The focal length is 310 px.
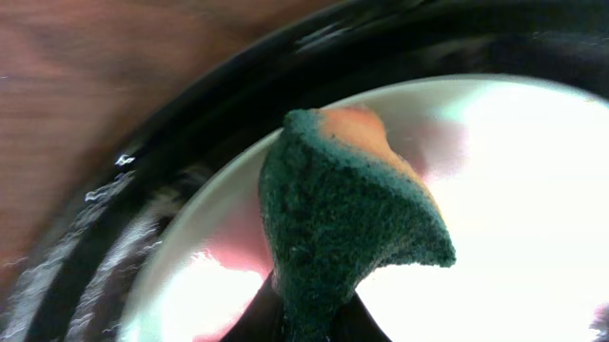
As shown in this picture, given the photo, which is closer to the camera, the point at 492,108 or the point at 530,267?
the point at 492,108

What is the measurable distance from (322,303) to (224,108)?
0.183 feet

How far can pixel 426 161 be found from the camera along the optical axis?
0.098 meters

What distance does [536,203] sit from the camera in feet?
0.349

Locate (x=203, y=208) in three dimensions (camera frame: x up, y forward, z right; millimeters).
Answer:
(-11, 93, -31)

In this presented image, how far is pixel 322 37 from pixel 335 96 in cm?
1.6

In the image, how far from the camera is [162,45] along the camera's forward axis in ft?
0.275

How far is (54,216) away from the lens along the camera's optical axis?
0.313 feet

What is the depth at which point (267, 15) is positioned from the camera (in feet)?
0.275

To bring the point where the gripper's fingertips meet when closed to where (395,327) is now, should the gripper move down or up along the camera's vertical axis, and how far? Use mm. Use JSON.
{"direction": "down", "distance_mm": 26}

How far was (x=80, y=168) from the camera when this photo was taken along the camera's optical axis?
92mm

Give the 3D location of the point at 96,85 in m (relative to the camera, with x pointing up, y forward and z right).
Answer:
(0.024, 0.085, -0.058)

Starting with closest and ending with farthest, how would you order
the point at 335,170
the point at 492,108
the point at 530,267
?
the point at 335,170
the point at 492,108
the point at 530,267

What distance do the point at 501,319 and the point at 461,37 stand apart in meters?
0.107

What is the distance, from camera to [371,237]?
6.9 centimetres

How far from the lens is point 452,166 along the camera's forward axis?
0.327 ft

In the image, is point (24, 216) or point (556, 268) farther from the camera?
point (556, 268)

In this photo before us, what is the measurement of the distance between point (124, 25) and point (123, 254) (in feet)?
0.219

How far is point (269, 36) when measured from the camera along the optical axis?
83 millimetres

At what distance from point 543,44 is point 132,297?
146 millimetres

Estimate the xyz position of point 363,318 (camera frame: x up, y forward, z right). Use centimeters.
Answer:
(-3.0, 6.2, 1.2)

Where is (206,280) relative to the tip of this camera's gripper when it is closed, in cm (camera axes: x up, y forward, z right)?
(-0.2, 0.7, -3.2)

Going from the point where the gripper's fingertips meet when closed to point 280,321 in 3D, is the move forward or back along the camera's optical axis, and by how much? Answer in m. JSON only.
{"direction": "back", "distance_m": 0.028}

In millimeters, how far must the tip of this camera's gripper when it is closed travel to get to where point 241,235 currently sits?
24

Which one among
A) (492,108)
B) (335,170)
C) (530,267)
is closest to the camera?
(335,170)

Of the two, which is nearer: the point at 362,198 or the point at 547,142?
the point at 362,198
